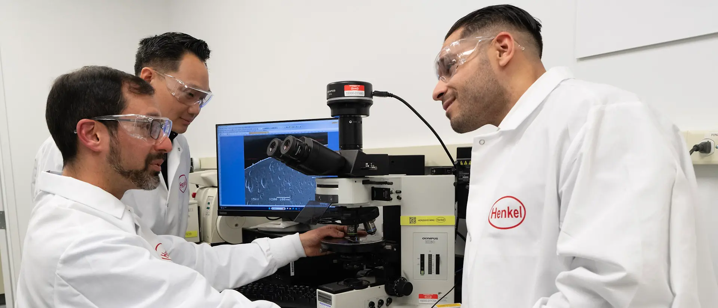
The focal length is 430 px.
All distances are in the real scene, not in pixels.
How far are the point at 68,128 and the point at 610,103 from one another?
1123 mm

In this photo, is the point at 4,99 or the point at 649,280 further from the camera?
the point at 4,99

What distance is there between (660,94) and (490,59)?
0.58 meters

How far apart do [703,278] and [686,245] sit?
18cm

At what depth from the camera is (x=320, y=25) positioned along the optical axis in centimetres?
220

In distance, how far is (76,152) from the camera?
101cm

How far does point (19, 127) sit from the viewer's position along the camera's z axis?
2.76 metres

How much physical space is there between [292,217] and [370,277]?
59 centimetres

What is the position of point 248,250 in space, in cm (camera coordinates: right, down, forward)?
(-37, 32, 144)

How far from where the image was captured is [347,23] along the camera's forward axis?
81.4 inches

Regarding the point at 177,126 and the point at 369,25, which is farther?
the point at 369,25

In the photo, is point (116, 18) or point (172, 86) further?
point (116, 18)

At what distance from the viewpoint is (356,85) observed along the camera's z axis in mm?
1198

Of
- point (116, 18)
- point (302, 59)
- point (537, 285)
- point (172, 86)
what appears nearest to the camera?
point (537, 285)

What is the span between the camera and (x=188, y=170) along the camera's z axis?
1763mm

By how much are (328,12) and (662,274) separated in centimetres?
185

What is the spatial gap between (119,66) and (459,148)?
283 centimetres

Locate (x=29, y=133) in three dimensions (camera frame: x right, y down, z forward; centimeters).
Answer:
(-212, -13, 279)

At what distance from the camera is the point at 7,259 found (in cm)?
279

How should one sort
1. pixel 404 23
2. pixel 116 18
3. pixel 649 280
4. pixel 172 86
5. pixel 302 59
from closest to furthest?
pixel 649 280
pixel 172 86
pixel 404 23
pixel 302 59
pixel 116 18

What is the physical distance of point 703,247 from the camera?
0.78 metres

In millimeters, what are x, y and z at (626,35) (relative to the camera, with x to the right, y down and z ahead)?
(760, -337, 1232)

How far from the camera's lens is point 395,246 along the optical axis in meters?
1.24
